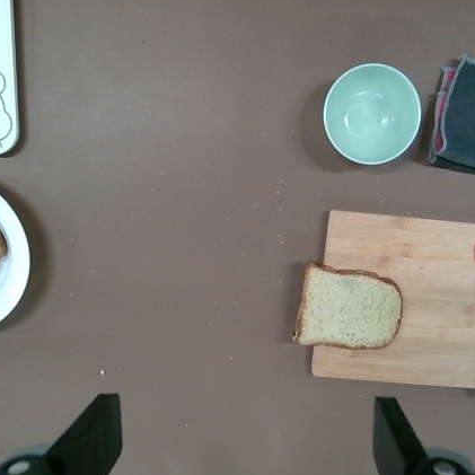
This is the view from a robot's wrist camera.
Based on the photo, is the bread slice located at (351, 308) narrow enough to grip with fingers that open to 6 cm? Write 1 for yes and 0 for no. 0
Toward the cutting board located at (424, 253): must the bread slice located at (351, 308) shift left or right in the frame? right
